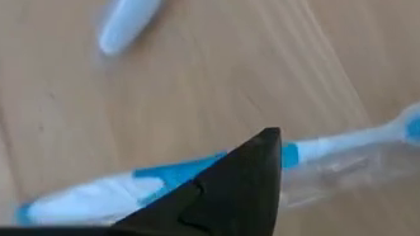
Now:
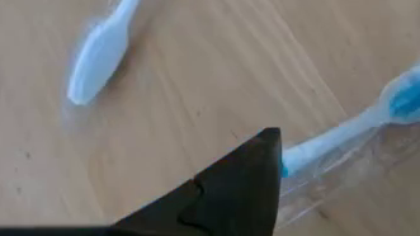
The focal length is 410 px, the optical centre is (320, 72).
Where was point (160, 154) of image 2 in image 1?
[179, 107]
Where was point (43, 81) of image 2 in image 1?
[73, 30]
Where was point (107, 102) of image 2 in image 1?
[133, 55]
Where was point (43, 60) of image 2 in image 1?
[75, 10]
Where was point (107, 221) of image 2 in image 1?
[123, 162]
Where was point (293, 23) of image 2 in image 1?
[315, 3]
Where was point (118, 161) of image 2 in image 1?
[139, 110]
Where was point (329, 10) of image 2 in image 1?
out of view
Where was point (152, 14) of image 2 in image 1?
out of view
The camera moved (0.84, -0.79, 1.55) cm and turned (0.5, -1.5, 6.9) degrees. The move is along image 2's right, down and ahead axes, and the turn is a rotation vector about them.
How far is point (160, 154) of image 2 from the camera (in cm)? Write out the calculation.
Same point in image 1: (179, 107)
Lens distortion: small
With the camera's turn undone = (179, 107) rotated by (-0.5, 1.5, -6.9) degrees = (196, 126)
Disparity in x = 196 − 160 = 36 px
Pixels from centre = 196 − 320 = -124 px
Depth = (focal length × move right − pixels from centre × move ahead) ÷ disparity = (410 × 0.84 − (-124) × 1.55) ÷ 36 = (344.4 − (-192.2)) ÷ 36 = 536.6 ÷ 36 = 14.9 cm
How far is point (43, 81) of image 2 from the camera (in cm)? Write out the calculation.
Same point in image 1: (73, 30)
Lens distortion: small
With the camera's turn undone = (73, 30) rotated by (-0.5, 1.5, -6.9) degrees = (85, 63)
Disparity in x = 85 − 43 = 42 px
Pixels from centre = 85 − 320 = -235 px
Depth = (focal length × move right − pixels from centre × move ahead) ÷ disparity = (410 × 0.84 − (-235) × 1.55) ÷ 42 = (344.4 − (-364.25)) ÷ 42 = 708.65 ÷ 42 = 16.9 cm
